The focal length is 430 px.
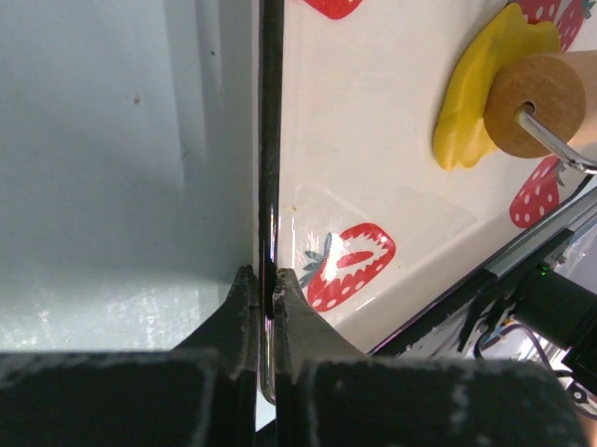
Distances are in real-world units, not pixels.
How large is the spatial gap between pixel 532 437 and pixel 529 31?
19.8 cm

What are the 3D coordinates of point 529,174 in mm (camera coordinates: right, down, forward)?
(158, -34, 302)

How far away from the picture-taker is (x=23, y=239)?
0.091m

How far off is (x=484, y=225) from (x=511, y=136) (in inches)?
4.93

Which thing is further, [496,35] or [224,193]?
[496,35]

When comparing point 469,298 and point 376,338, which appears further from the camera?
point 469,298

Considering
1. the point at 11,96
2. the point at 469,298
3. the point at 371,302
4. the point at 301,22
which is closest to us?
the point at 11,96

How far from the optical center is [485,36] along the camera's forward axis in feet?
0.549

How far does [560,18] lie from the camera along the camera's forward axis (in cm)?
21.4

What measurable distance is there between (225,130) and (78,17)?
0.144 feet

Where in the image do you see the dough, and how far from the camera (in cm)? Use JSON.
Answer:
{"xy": [466, 94], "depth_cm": 17.7}

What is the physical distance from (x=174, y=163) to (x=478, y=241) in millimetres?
251

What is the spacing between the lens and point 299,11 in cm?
10.8

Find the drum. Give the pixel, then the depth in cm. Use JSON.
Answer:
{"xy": [581, 99], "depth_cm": 16.1}

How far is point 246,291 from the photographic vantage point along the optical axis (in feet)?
0.383

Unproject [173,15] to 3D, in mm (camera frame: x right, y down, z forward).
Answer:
(-27, -44, 89)

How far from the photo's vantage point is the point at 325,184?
0.500ft

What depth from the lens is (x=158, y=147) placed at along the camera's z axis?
0.333ft

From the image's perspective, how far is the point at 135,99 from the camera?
92mm
